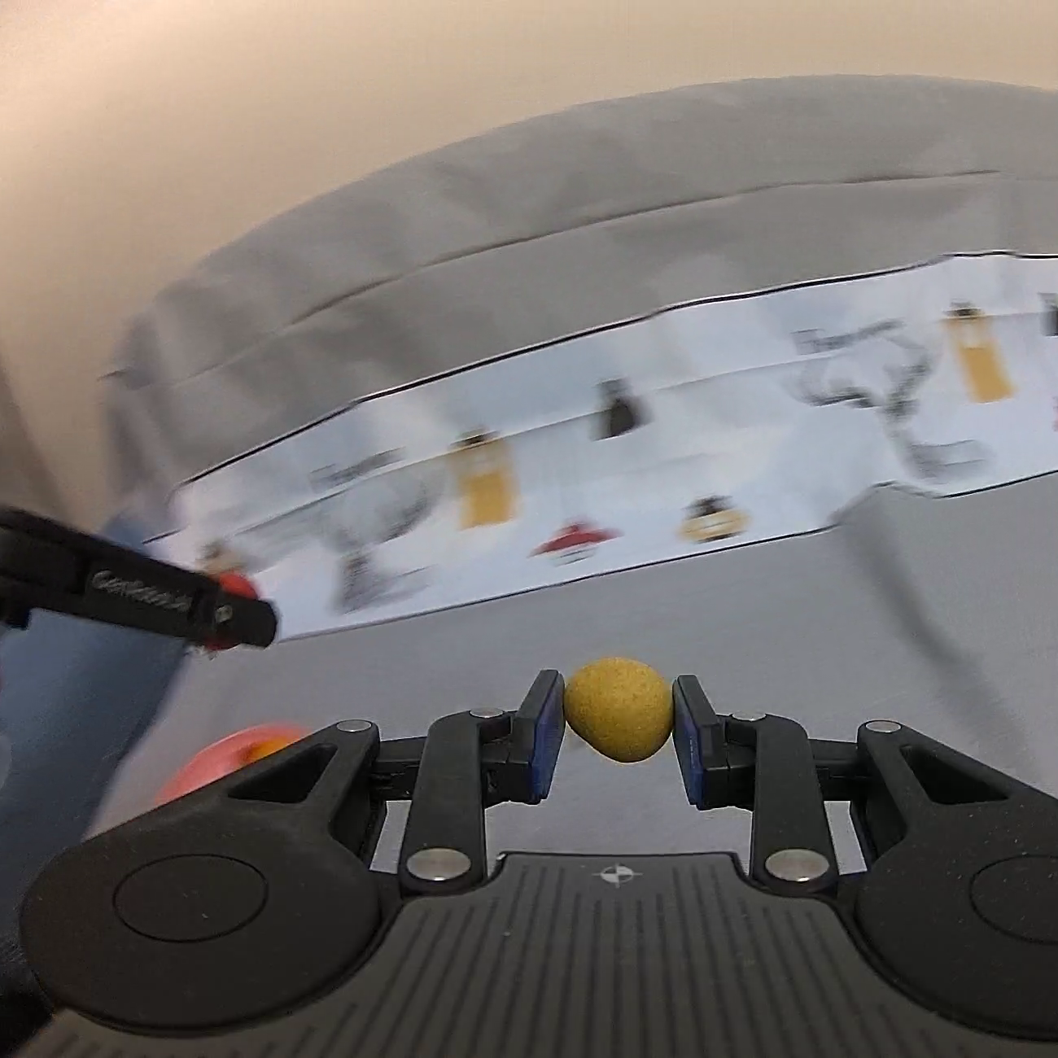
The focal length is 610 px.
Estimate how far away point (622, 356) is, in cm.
65.9
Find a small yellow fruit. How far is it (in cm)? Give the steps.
Pixel: (618, 709)
Endpoints: (618, 657), (618, 762)
Span in pixels = 762 - 657 = 105 px
Real span ≈ 2.4 cm
Depth = focal length × real span / span in pixels = 610 × 2.4 / 105 = 13.9 cm
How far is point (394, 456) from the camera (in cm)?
67.3
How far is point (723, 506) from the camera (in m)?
0.556
